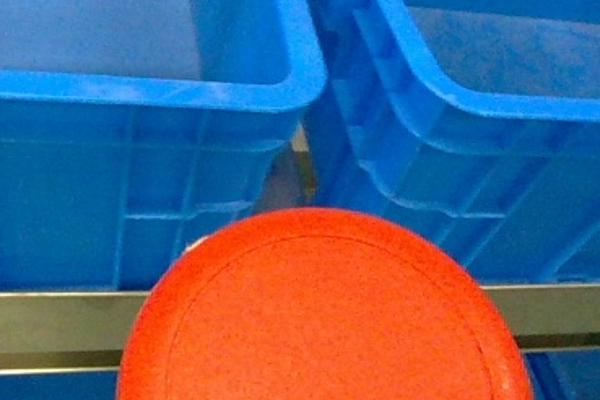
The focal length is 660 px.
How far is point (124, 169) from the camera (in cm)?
27.6
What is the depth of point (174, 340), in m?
0.060
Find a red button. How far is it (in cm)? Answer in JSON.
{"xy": [327, 382], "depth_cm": 6.4}
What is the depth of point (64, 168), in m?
0.275
